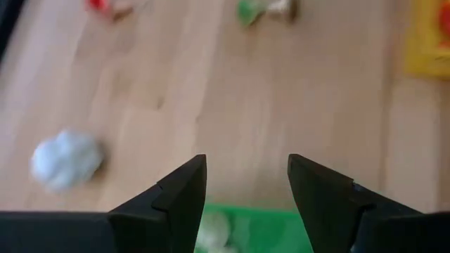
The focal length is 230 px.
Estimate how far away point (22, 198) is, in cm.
26.8
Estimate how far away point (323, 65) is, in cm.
24.7
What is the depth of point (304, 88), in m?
0.245
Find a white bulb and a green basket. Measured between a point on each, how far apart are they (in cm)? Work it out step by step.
White bulb: pixel (67, 155), depth ≈ 22.2 cm
Green basket: pixel (268, 230), depth ≈ 21.9 cm
Offset across the image ≈ 20.9 cm
Depth offset = 22.2 - 21.9 = 0.3 cm
Total distance = √(offset across the image² + depth offset²) = √(20.9² + 0.3²) = 20.9 cm
